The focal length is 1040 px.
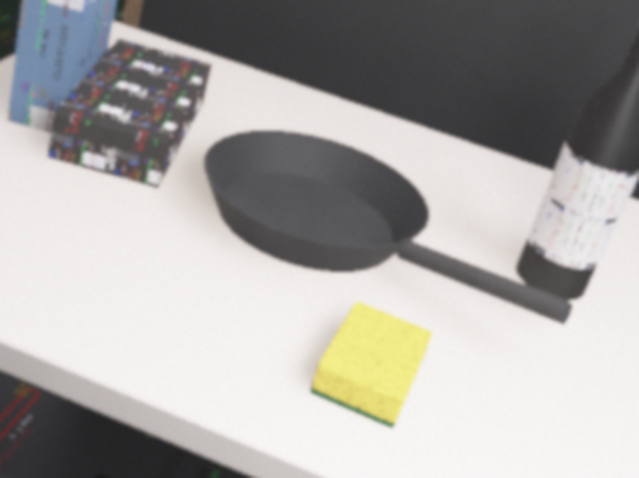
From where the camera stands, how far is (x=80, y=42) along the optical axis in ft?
3.524

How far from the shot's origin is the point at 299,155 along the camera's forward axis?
1168mm

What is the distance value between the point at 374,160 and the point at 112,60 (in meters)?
0.325

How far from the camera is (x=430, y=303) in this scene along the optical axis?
1015 mm

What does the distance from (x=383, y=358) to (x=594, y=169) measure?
1.021 ft

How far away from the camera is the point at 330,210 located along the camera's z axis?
3.666 feet

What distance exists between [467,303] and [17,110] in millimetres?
517

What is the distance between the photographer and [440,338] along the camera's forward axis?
968 mm

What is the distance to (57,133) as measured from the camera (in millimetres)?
1047

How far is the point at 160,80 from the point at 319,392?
483mm

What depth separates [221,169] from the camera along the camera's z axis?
3.594 ft

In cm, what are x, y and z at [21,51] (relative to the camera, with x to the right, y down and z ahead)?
(-31.3, -19.7, 106.8)

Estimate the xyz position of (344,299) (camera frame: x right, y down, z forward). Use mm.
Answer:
(23, 56, 981)

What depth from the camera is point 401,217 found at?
1.114 m

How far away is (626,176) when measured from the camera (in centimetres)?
102.1

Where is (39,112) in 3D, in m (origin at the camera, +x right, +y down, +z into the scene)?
(-0.302, -0.136, 1.101)
